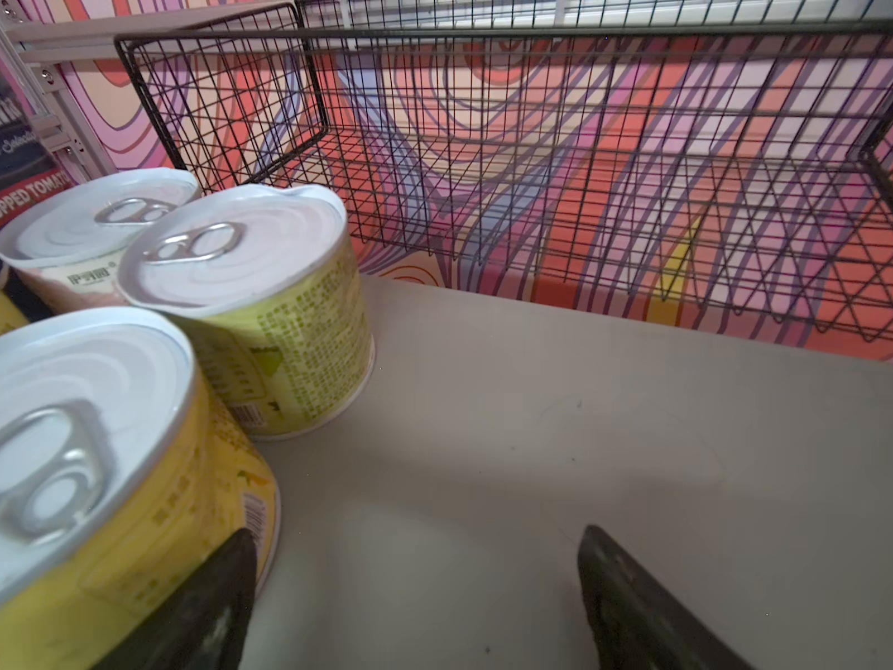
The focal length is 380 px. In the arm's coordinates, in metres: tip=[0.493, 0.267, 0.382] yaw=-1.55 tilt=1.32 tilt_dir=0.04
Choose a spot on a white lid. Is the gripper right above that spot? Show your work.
White lid: pixel (289, 224)
Where the gripper would land: (413, 576)
Error right in the image ≈ -0.035 m
Error up in the image ≈ 0.085 m
Image right, in the arm's axes = (cos(yaw), sin(yaw)) = (cos(-1.55), sin(-1.55)) = (0.021, -1.000)
Image up, in the arm's axes = (-sin(yaw), cos(yaw)) = (1.000, 0.021)
Move = error right * image right + error up * image up = -0.035 * (0.021, -1.000) + 0.085 * (1.000, 0.021) = (0.084, 0.037) m
Target = tip + move = (0.493, 0.267) + (0.084, 0.037) = (0.577, 0.304) m
Distance to move = sqrt(0.084^2 + 0.037^2) = 0.092 m
Lined up (within 0.02 m)? 0.092 >= 0.02, so no
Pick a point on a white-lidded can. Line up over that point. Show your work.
White-lidded can: pixel (66, 243)
Where the gripper would land: (413, 576)
Error right in the image ≈ -0.125 m
Error up in the image ≈ 0.093 m
Image right, in the arm's axes = (cos(yaw), sin(yaw)) = (cos(-1.55), sin(-1.55)) = (0.021, -1.000)
Image up, in the arm's axes = (-sin(yaw), cos(yaw)) = (1.000, 0.021)
Move = error right * image right + error up * image up = -0.125 * (0.021, -1.000) + 0.093 * (1.000, 0.021) = (0.090, 0.127) m
Target = tip + move = (0.493, 0.267) + (0.090, 0.127) = (0.583, 0.394) m
Distance to move = sqrt(0.090^2 + 0.127^2) = 0.156 m
Lined up before moving (within 0.02 m)? 0.156 >= 0.02, so no
